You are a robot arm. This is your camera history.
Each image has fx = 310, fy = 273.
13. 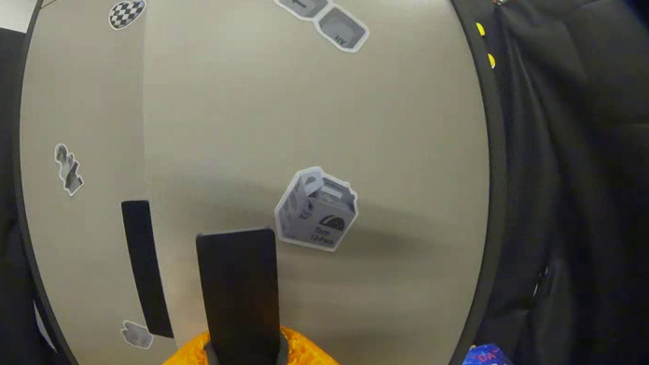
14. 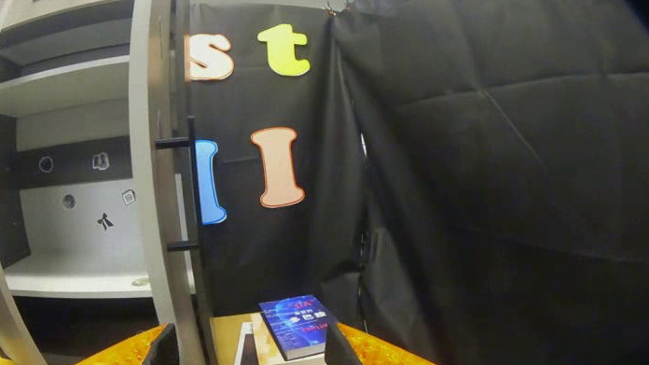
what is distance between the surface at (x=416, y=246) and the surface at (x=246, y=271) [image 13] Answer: 15.1 centimetres
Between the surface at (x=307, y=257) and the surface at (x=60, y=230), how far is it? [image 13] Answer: 26.5 centimetres
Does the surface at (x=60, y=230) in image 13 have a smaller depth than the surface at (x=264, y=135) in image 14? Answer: yes
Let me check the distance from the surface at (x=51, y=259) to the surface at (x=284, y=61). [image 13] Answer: 34.6 centimetres
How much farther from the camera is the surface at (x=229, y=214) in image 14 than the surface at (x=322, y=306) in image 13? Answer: 75.3 centimetres
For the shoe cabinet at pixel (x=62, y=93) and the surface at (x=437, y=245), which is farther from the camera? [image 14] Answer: the surface at (x=437, y=245)
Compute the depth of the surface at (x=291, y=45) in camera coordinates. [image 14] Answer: 107.7 centimetres
